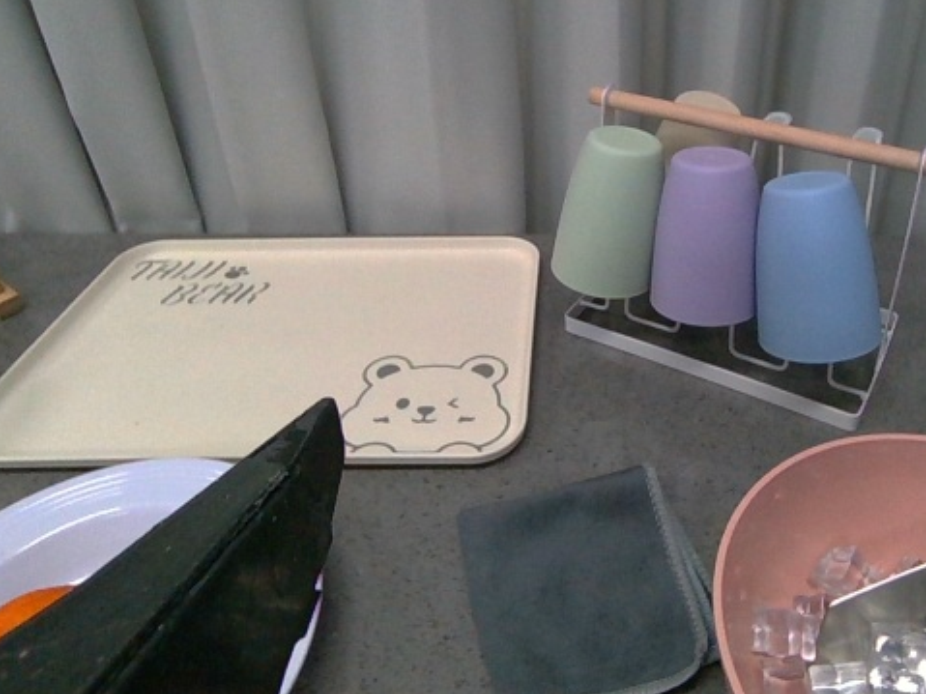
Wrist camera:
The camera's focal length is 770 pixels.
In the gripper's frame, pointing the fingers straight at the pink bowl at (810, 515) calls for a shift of 4.2 inches right and 9.3 inches down.
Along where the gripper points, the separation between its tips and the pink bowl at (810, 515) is 7.3 inches.
